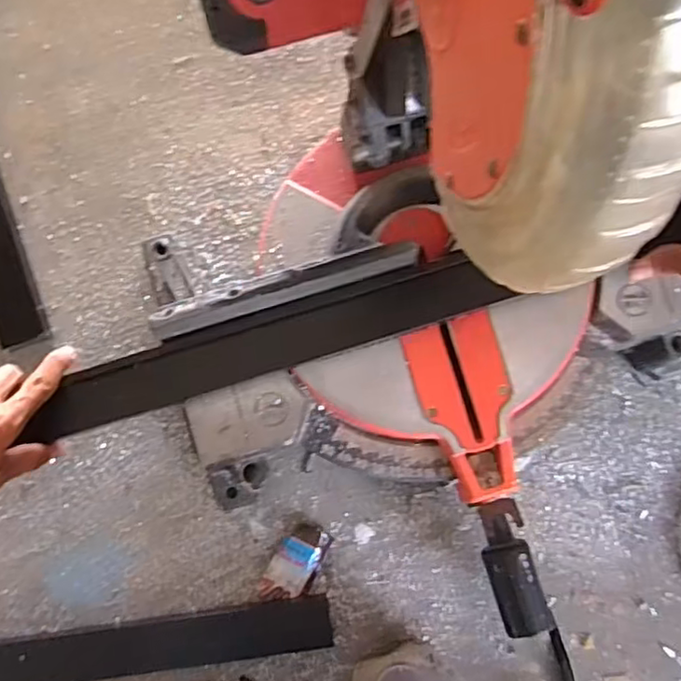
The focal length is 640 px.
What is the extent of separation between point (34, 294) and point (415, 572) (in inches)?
17.02

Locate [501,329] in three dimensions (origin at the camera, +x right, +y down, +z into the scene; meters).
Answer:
(0.127, -0.004, 0.529)

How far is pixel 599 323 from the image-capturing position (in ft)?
1.772

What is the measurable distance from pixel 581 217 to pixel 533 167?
2.8 centimetres

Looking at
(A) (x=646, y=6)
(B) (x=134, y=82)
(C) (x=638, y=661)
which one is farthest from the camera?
(B) (x=134, y=82)

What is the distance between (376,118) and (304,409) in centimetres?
22.0

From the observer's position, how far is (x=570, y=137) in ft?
0.803

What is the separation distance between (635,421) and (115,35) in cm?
60.2

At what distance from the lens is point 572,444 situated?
1.922 feet

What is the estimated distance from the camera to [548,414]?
541 millimetres

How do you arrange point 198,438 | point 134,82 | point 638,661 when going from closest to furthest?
point 198,438 < point 638,661 < point 134,82

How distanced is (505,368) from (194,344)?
0.248m

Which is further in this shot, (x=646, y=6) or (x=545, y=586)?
(x=545, y=586)

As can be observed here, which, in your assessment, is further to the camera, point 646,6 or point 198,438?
point 198,438

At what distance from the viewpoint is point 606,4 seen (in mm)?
209

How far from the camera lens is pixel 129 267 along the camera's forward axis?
1.964 ft

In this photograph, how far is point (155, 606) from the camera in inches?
21.05

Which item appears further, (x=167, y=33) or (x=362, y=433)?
(x=167, y=33)

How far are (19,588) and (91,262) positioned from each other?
1.010 ft

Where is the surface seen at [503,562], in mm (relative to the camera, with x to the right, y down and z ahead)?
(132, 183, 509)

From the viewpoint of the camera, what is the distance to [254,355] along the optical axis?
524 mm

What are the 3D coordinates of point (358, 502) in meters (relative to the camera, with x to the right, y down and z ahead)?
(0.016, 0.149, 0.565)

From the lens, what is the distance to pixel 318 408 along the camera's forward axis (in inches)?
20.84
